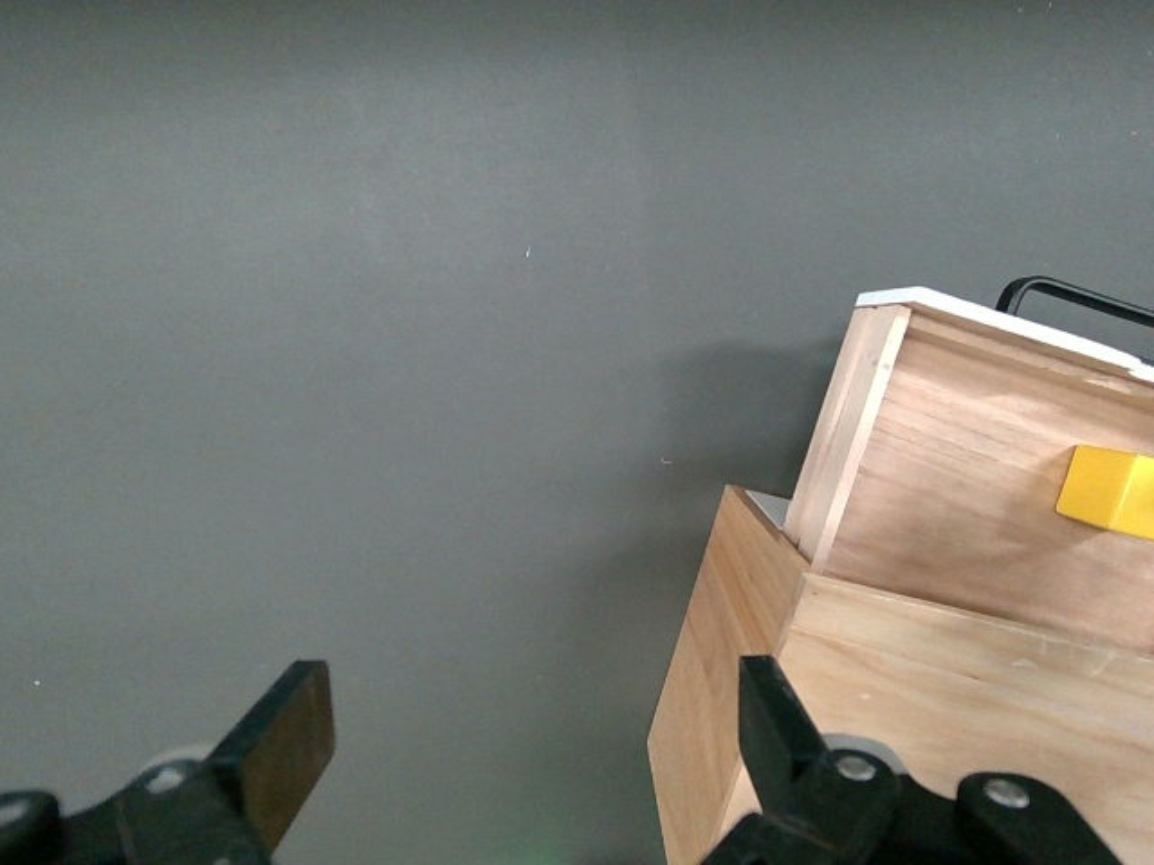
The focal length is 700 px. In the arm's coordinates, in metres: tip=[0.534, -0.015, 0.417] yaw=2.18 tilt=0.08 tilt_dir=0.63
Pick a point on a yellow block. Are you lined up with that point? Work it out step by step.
Yellow block: at (1108, 491)
Going straight down, the gripper lands at: (569, 426)
Gap right in the picture ~ 0.349 m
Gap up in the picture ~ -0.026 m
Picture right, in the arm's axes = (cos(yaw), sin(yaw)) = (cos(2.18), sin(2.18)) = (-0.572, 0.820)
Picture up, in the arm's axes = (-sin(yaw), cos(yaw)) = (-0.820, -0.572)
Move = gap right * picture right + gap up * picture up = 0.349 * (-0.572, 0.820) + (-0.026) * (-0.820, -0.572) = (-0.178, 0.301) m
New position = tip + move = (0.534, -0.015) + (-0.178, 0.301) = (0.356, 0.286) m
Length of the move = sqrt((-0.178)**2 + 0.301**2) = 0.350 m
Lined up (within 0.02 m)? 0.350 >= 0.02, so no
